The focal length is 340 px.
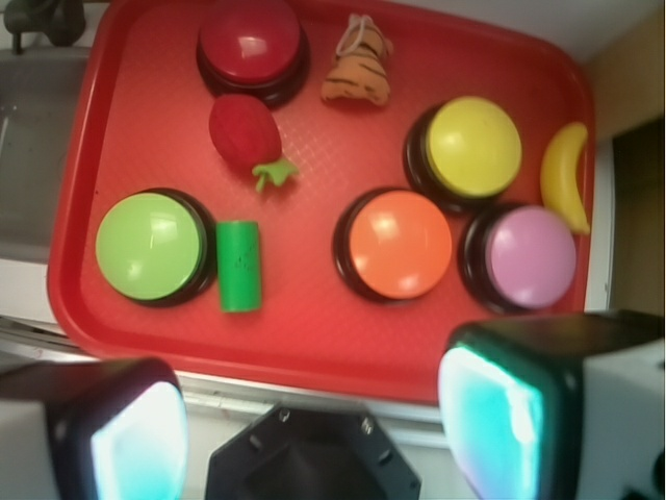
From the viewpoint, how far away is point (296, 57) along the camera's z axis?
0.792 feet

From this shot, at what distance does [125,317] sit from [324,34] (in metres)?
0.27

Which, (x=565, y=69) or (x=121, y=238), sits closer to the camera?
(x=121, y=238)

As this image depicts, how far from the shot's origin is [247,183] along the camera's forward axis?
261 millimetres

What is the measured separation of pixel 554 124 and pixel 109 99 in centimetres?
36.6

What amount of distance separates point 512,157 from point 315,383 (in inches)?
8.53

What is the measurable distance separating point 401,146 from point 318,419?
0.21 meters

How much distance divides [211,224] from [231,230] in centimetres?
2.5

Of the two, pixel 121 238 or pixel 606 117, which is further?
pixel 606 117

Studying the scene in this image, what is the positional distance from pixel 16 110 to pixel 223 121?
0.20m

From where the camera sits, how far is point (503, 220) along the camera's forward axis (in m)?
0.24

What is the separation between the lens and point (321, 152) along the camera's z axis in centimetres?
26.5

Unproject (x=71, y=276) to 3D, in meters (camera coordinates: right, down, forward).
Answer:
(-0.183, 0.016, 0.247)

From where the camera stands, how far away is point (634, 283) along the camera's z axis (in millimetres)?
273

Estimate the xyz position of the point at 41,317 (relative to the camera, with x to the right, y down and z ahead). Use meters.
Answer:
(-0.215, 0.048, 0.252)

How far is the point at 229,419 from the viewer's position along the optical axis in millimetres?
252

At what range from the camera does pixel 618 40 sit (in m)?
0.23

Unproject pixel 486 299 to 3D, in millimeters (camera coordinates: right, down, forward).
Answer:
(130, 34, 257)

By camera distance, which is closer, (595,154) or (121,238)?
(121,238)

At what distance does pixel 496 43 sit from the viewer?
27.1 centimetres

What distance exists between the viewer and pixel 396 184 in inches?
10.54
